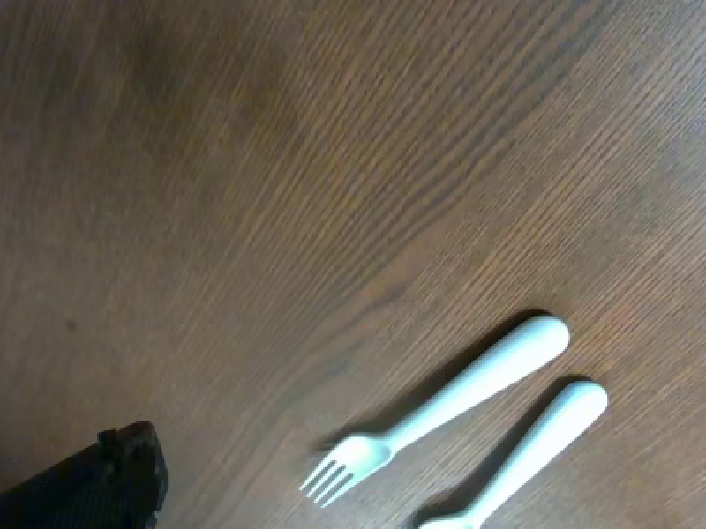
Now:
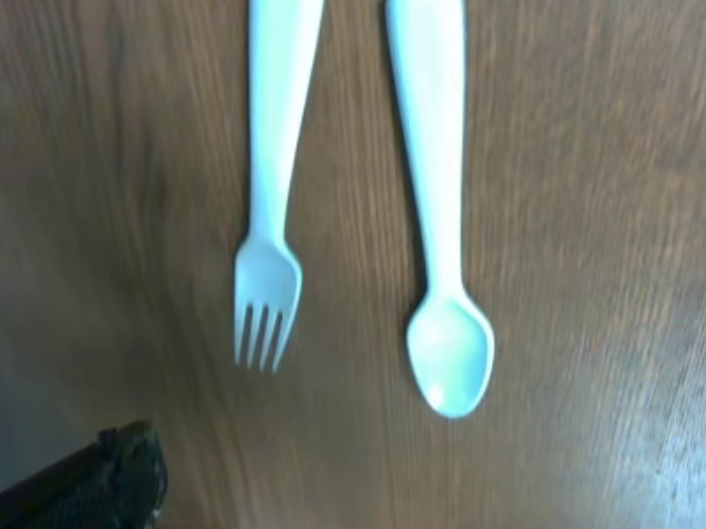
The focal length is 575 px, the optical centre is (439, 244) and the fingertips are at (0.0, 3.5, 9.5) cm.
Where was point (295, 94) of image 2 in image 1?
[481, 394]
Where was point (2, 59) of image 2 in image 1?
[302, 252]
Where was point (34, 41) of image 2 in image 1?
[336, 260]
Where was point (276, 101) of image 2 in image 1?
[471, 389]
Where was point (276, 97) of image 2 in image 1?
[473, 387]
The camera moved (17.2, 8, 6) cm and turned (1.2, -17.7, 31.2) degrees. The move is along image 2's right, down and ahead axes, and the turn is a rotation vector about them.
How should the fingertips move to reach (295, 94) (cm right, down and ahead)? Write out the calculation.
Same point in image 1: (481, 394)
Lens distortion: small
Corrected for the turn = (481, 394) rotated by (-1.2, 17.7, -31.2) degrees = (747, 323)
Disparity in x = 747 − 295 = 452 px
Pixels from centre = 747 − 439 = 308 px
Depth = (focal length × move right − pixels from centre × move ahead) ÷ disparity = (575 × 17.2 − 308 × 6) ÷ 452 = (9890 − 1848) ÷ 452 = 8042 ÷ 452 = 17.8 cm
Right of the camera = (x − centre x) × depth ÷ focal length = (295 − 439) × 17.8 ÷ 575 = -4.5 cm
Down from the camera = (y − centre y) × depth ÷ focal length = (94 − 244) × 17.8 ÷ 575 = -4.6 cm
Offset = (right, down, depth) − fingertips = (-4.5, -4.6, 17.8) − (0.0, 3.5, 9.5) = (-4.5, -8.1, 8.3) cm
Between the fingers? no
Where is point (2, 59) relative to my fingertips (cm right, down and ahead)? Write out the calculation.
Same point in image 1: (302, 252)
Lens distortion: small
Corrected for the turn = (302, 252) rotated by (-1.2, 17.7, -31.2) degrees = (500, 285)
Disparity in x = 500 − 2 = 498 px
Pixels from centre = 500 − 439 = 61 px
Depth = (focal length × move right − pixels from centre × move ahead) ÷ disparity = (575 × 17.2 − 61 × 6) ÷ 498 = (9890 − 366) ÷ 498 = 9524 ÷ 498 = 19.1 cm
Right of the camera ≈ -14.7 cm
Down from the camera ≈ -6.3 cm
Offset = (right, down, depth) − fingertips = (-14.7, -6.3, 19.1) − (0.0, 3.5, 9.5) = (-14.7, -9.8, 9.6) cm
Between the fingers? no
